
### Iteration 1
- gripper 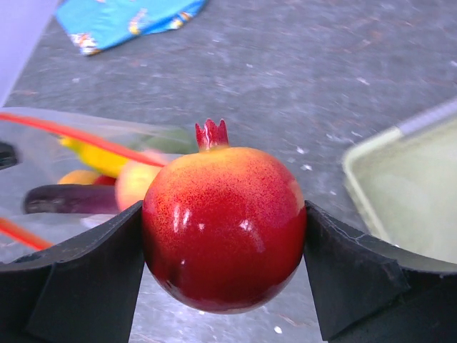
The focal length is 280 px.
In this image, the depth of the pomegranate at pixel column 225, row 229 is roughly 10.2 centimetres.
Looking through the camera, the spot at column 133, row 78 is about 48.3 centimetres away.
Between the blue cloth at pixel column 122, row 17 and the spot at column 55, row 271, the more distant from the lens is the blue cloth at pixel column 122, row 17.
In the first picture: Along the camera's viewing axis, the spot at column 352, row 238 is 9.3 centimetres out.
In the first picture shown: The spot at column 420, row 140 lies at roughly 33.1 centimetres from the camera.

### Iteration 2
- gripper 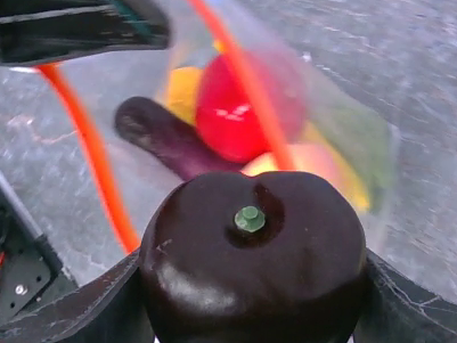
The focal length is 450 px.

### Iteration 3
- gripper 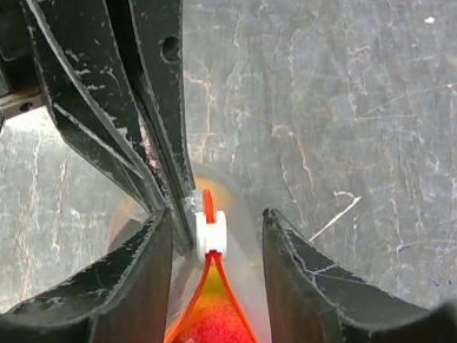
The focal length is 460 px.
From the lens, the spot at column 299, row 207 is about 42.0 centimetres away.
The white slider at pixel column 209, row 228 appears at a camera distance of 14.2 centimetres.
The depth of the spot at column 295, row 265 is 9.7 centimetres.

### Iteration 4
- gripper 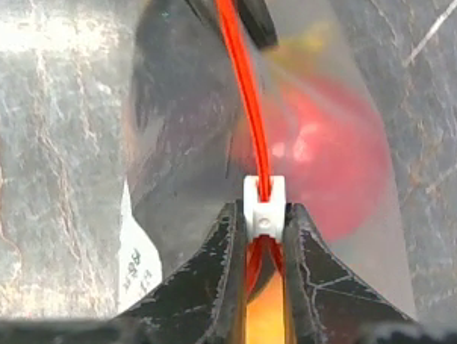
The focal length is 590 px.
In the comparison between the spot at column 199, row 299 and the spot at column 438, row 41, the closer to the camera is the spot at column 199, row 299.
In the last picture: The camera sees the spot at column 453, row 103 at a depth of 39.7 centimetres.

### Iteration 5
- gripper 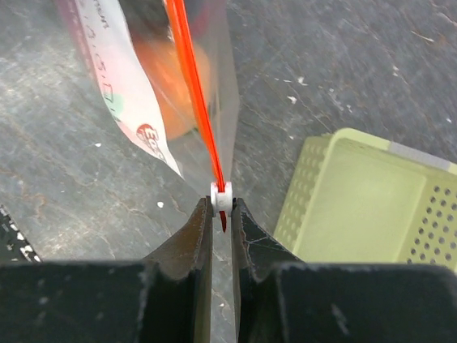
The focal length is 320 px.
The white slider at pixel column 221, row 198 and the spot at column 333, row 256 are 34.2 centimetres apart.
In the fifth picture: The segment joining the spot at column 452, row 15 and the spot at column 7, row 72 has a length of 53.2 centimetres.
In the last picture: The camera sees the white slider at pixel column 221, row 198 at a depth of 13.6 centimetres.
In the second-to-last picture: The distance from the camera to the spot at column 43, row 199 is 39.9 centimetres.
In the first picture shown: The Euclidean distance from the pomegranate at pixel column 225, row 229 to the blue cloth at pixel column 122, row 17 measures 54.9 centimetres.
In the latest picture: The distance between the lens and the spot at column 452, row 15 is 40.0 centimetres.
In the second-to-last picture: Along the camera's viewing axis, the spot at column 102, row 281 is 39.9 centimetres out.
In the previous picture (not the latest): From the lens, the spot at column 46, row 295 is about 40.0 centimetres away.
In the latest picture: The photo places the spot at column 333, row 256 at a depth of 42.9 centimetres.
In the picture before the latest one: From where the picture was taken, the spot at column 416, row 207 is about 39.8 centimetres away.
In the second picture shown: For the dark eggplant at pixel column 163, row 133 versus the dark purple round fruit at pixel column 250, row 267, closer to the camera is the dark purple round fruit.
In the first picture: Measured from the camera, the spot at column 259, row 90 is 41.3 centimetres away.
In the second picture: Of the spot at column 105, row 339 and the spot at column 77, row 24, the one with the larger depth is the spot at column 77, row 24.
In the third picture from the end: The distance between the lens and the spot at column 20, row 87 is 18.8 centimetres.
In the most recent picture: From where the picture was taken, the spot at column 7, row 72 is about 32.2 centimetres away.
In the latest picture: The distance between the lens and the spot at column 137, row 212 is 37.2 centimetres.
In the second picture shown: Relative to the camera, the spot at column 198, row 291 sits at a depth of 10.4 centimetres.
